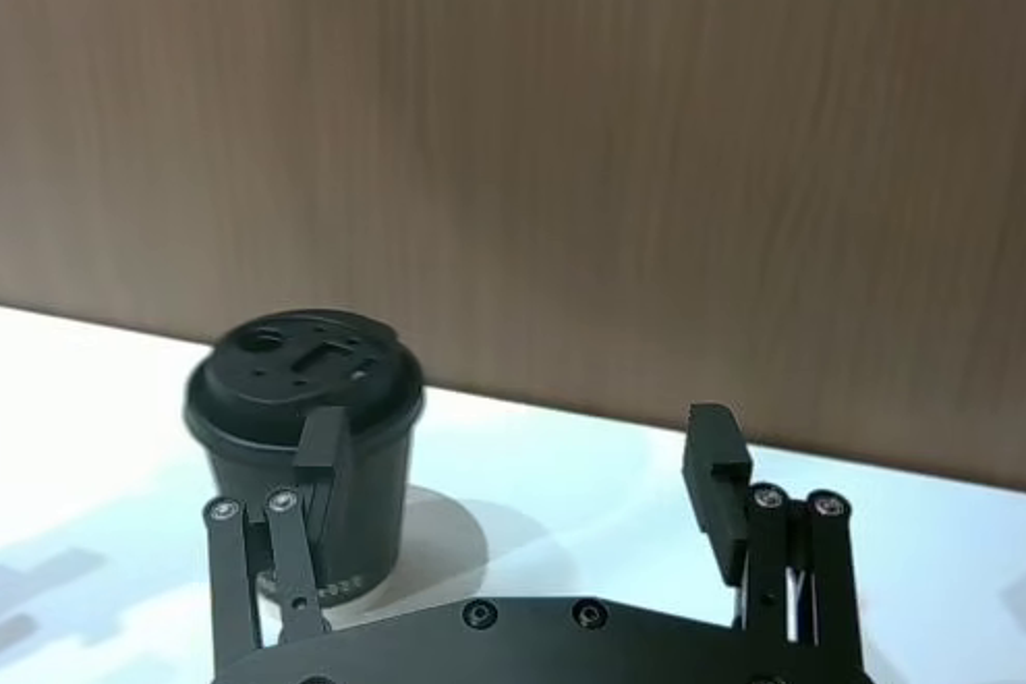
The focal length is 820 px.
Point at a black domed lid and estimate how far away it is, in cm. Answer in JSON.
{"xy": [278, 365], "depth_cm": 29.9}
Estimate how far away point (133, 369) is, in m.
0.501
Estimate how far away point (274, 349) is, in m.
0.313
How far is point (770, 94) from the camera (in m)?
0.369
